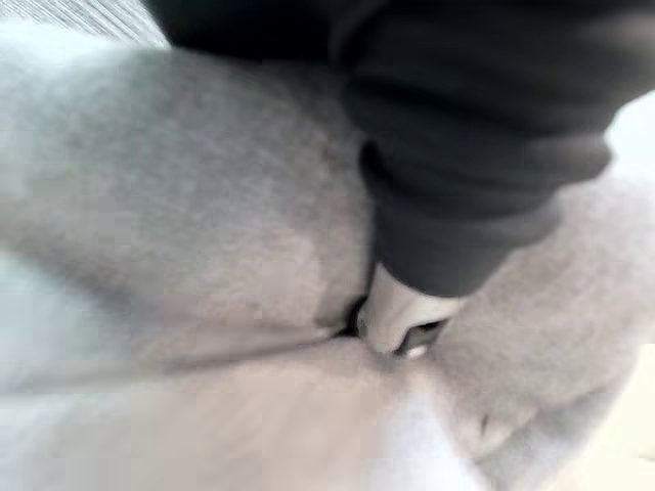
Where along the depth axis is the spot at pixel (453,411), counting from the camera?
~4.3 in.

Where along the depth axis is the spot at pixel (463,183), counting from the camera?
~3.2 in.

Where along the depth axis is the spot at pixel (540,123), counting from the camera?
~3.0 in.

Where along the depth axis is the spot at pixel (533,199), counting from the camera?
~3.3 in.

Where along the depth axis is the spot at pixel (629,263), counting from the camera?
~3.9 in.

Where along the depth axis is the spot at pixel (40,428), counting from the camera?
~4.2 in.

